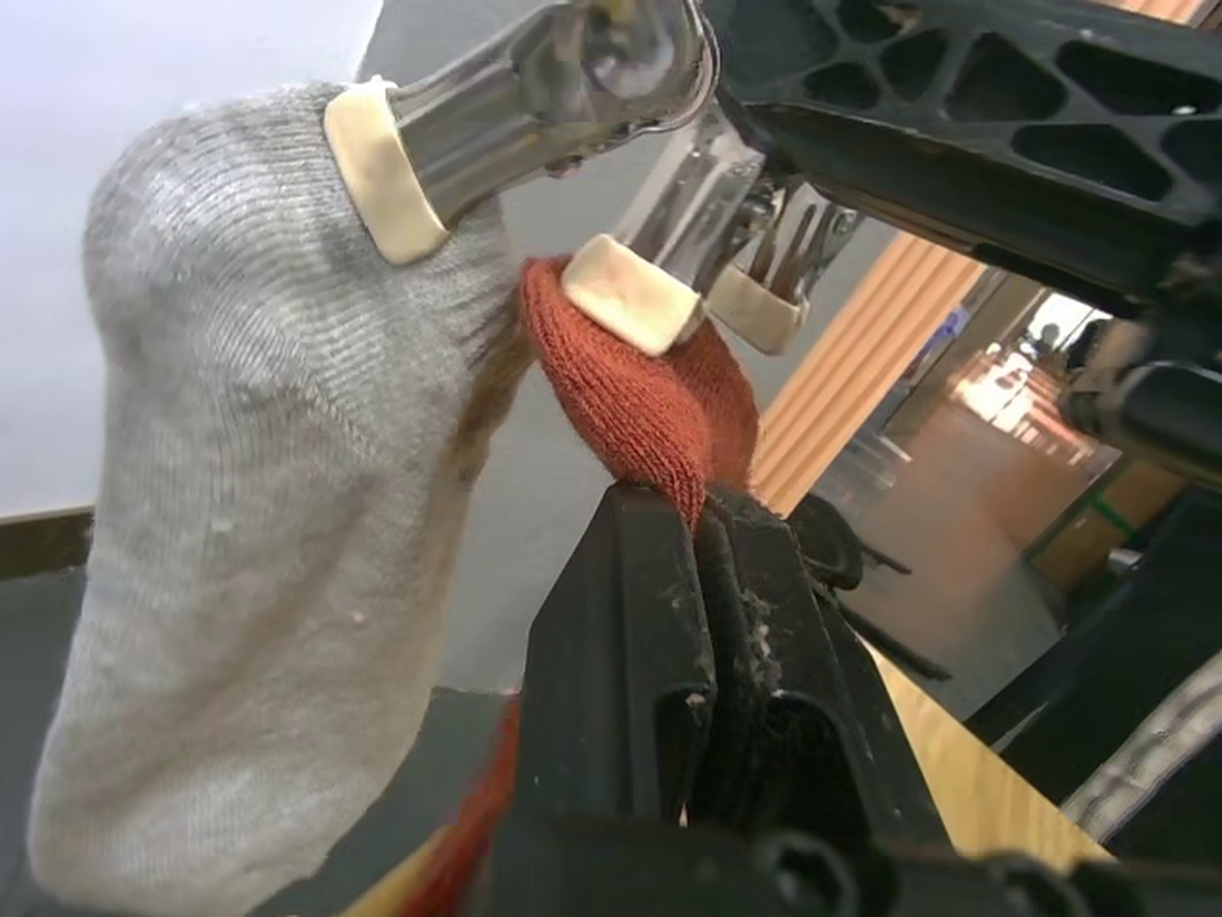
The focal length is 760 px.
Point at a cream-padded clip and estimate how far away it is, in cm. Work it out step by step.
Pixel: (629, 291)
Endpoints: (570, 259), (688, 334)
Apparent size = sqrt((688 - 570)^2 + (334 - 259)^2) = 140 px
Physical size: about 1.9 cm
Distance from the camera = focal length * physical size / apparent size = 760 * 1.9 / 140 = 10.3 cm
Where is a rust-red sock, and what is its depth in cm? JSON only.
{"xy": [648, 394], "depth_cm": 9.4}
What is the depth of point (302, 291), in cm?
9.6
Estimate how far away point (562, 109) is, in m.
0.096
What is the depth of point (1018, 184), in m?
0.083
